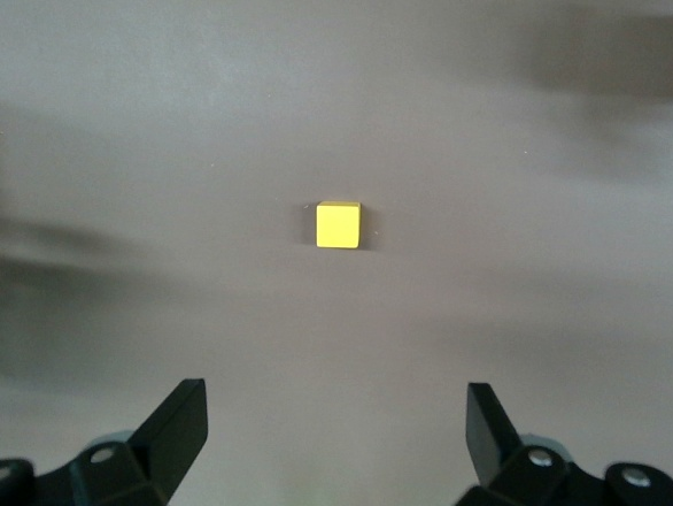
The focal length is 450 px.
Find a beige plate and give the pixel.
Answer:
beige plate not found
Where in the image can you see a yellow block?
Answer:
(x=339, y=223)
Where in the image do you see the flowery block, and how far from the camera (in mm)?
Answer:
no flowery block in view
